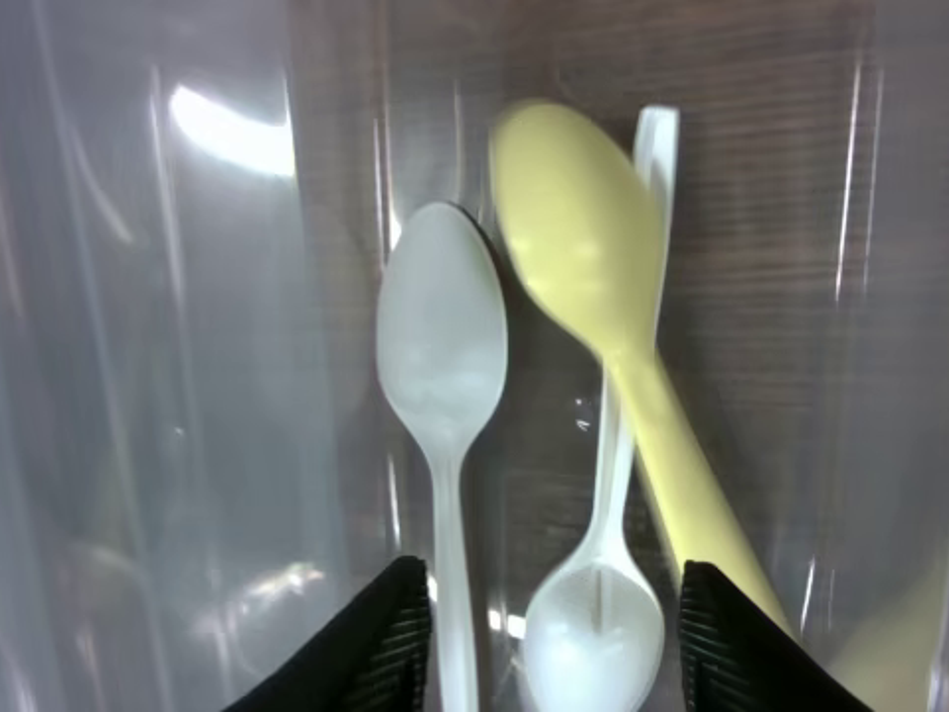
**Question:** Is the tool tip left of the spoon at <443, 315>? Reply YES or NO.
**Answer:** NO.

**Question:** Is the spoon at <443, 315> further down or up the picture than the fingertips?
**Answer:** Up.

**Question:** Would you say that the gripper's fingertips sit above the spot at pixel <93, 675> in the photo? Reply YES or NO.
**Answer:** YES.

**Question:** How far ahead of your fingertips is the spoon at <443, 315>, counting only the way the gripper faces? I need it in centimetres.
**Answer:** 7cm.

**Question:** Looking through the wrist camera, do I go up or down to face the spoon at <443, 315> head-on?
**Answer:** Up.

